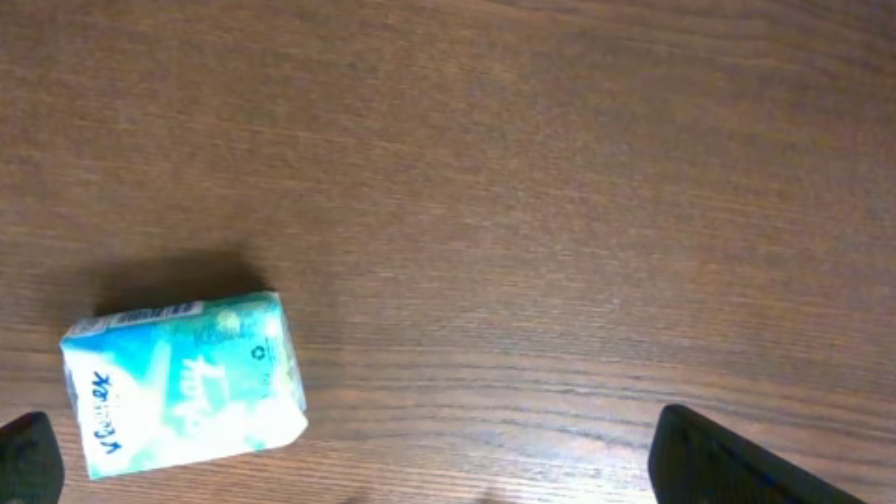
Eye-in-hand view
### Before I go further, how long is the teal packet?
Approximately 75 millimeters

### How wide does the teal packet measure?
Approximately 53 millimeters

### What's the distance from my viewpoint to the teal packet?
Approximately 201 millimeters

